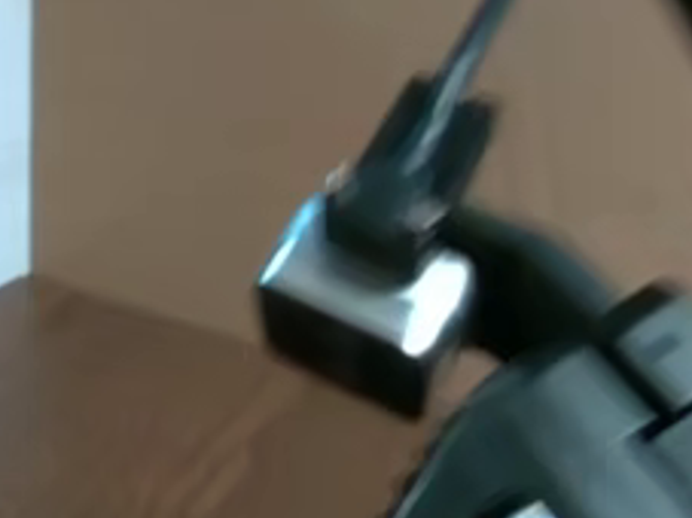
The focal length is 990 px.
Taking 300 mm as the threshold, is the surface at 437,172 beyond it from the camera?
No.

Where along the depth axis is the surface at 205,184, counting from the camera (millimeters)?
896 mm, roughly.

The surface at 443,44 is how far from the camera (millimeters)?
800 mm or so.

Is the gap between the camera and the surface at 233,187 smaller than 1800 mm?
Yes.

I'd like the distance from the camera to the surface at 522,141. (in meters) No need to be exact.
About 0.80 m from the camera.

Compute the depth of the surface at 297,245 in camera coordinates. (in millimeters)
About 197 mm.

